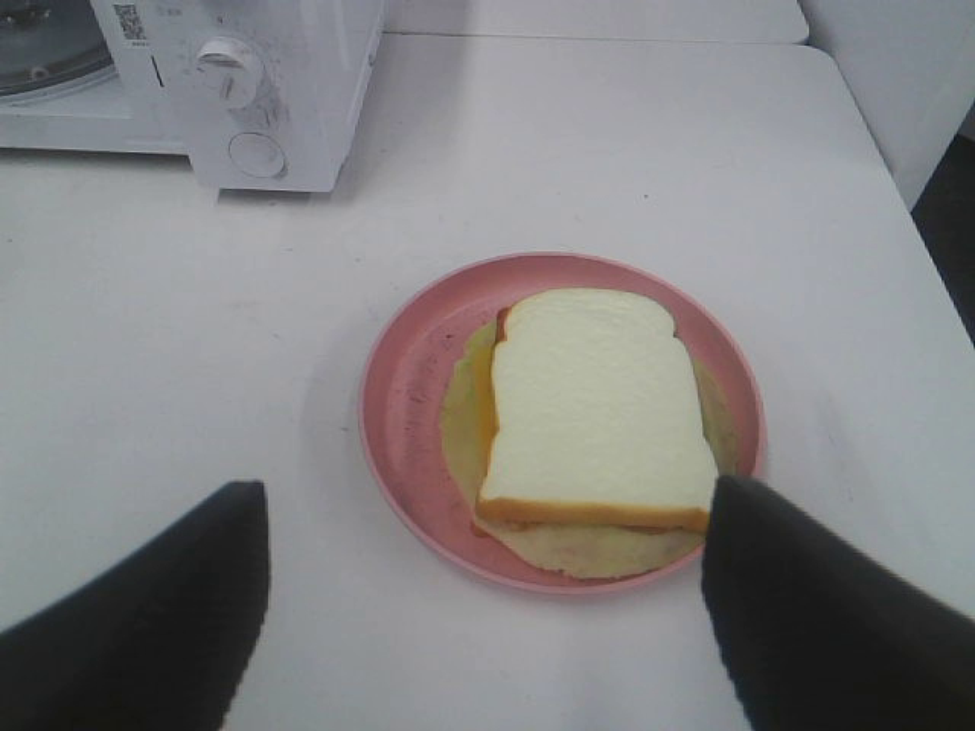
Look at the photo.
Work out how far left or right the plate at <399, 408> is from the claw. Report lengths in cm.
4.2 centimeters to the left, approximately.
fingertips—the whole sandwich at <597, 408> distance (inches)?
9.8 inches, roughly.
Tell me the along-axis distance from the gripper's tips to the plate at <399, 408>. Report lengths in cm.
Still 27.5 centimeters.
